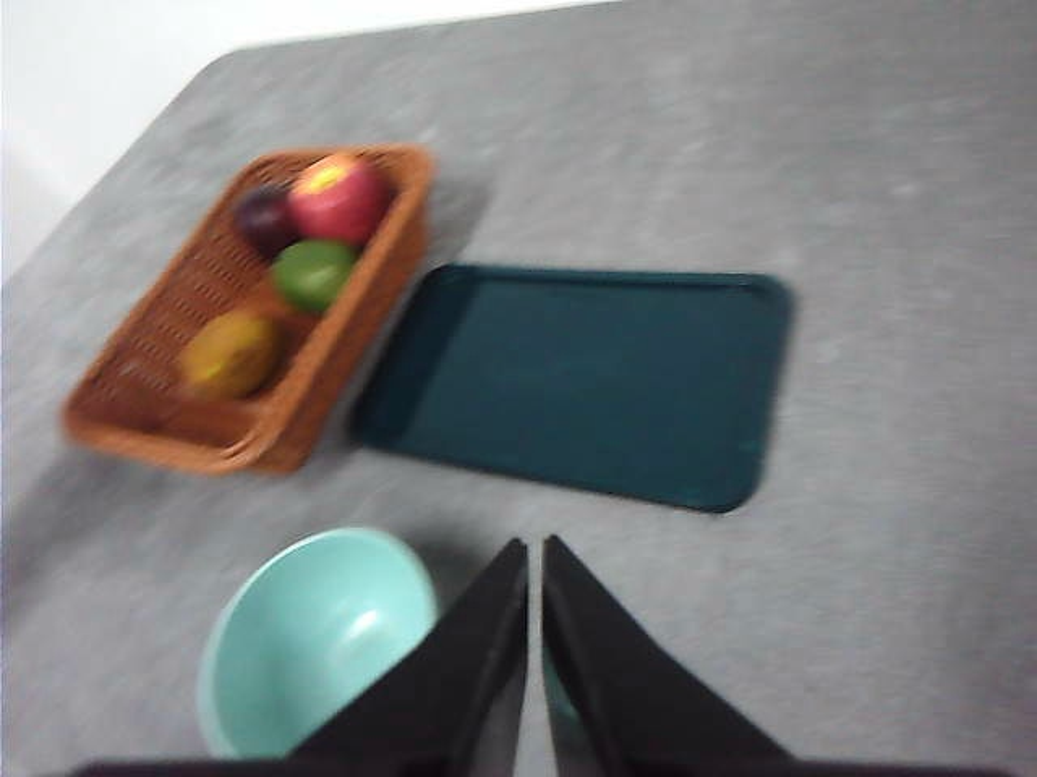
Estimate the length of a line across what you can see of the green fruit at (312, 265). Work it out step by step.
Real size: about 5.3 cm
Edges: (291, 304), (327, 241)
Apparent size = sqrt((327 - 291)^2 + (304 - 241)^2) = 73 px
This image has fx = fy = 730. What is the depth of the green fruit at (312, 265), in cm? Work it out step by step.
Depth = focal length * real size / apparent size = 730 * 5.3 / 73 = 53.0 cm
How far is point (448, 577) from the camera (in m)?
0.406
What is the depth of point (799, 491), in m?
0.371
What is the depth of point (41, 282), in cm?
74.4
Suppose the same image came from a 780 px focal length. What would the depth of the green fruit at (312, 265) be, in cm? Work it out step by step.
Depth = focal length * real size / apparent size = 780 * 5.3 / 73 = 56.6 cm
